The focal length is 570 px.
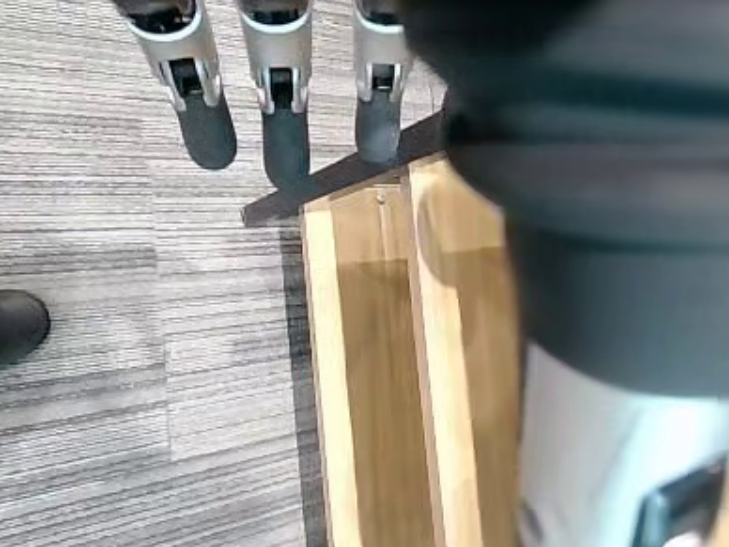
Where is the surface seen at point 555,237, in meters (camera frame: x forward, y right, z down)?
(0.063, 0.020, -0.004)

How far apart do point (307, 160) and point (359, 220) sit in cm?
39.5

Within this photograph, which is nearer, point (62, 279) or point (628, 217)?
point (628, 217)

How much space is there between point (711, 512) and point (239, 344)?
57.0cm

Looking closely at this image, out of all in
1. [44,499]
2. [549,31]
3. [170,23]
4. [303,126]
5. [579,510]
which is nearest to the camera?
[549,31]

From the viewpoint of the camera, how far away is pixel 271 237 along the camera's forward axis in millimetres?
640

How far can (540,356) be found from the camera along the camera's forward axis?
2.93 inches

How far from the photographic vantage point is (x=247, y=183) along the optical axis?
625 millimetres

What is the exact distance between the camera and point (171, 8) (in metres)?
0.11

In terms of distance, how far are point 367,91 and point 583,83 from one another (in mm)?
125

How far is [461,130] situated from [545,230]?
0.60 inches

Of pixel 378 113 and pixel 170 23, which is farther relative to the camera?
pixel 378 113

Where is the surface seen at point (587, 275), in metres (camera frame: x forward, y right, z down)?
(0.063, 0.023, 0.000)

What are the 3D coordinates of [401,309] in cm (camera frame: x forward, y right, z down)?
(58.9, 3.7, 3.5)

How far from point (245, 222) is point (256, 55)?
48.4cm

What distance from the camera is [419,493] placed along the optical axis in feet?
1.94

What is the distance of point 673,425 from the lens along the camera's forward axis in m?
0.07

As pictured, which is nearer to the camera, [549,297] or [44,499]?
[549,297]

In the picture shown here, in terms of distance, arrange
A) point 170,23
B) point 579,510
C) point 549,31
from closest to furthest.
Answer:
point 549,31 → point 579,510 → point 170,23

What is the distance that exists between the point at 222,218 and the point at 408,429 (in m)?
0.29

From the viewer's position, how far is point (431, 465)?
1.370 ft

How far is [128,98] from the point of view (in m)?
0.56

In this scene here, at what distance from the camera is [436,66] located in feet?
0.21
